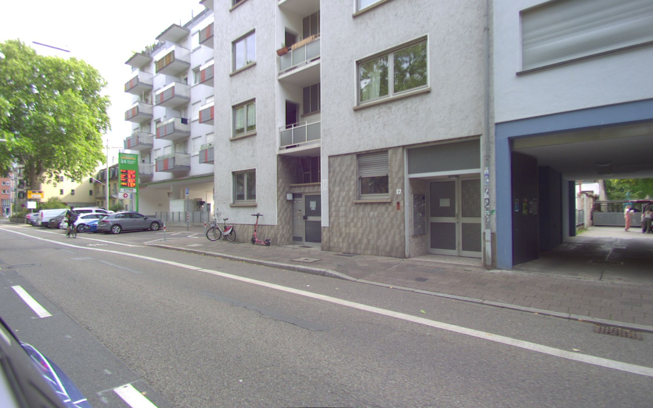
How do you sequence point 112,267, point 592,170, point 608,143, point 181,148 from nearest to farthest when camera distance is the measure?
point 608,143, point 112,267, point 592,170, point 181,148

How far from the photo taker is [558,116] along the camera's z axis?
7.11 m

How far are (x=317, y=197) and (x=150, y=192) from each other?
1256 inches

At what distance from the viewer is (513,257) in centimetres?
774

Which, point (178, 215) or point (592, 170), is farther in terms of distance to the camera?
point (178, 215)

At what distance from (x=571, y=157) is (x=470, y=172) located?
3956 mm

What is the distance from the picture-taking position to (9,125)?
168ft

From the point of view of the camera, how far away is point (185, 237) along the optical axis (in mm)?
19829

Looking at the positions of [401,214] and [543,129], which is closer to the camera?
[543,129]

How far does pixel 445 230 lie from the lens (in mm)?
10012

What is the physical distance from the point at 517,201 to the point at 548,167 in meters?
4.32

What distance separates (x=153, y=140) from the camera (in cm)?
3321

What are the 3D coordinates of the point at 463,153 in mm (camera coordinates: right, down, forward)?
(3614, -1229, 8652)

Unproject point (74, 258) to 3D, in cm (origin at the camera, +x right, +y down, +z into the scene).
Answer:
(-805, 176, 1109)

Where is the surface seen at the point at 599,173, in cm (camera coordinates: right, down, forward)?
(1192, -120, 1455)

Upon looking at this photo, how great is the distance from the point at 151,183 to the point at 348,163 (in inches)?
1066

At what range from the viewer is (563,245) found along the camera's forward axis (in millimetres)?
12900

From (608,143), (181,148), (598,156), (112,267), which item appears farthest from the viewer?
(181,148)

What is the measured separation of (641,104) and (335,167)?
24.1 feet

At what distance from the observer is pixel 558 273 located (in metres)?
7.24

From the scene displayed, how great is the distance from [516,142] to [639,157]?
5.29 metres

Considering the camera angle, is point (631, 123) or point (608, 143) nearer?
point (631, 123)

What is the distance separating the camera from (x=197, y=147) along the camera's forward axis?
27.5 meters
